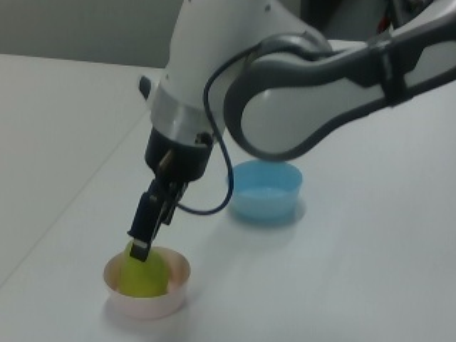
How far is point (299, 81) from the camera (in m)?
0.814
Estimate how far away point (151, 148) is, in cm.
99.7
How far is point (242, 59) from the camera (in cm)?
90.9
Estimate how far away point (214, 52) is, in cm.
89.1
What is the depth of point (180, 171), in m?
0.993
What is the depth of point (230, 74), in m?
0.914
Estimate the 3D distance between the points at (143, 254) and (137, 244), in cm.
1.6
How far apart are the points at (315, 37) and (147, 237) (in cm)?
28.9
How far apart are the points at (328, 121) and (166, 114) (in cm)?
19.9
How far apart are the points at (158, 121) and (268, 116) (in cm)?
17.6
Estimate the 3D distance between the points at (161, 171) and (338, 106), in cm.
24.8
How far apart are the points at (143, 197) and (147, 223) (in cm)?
3.1
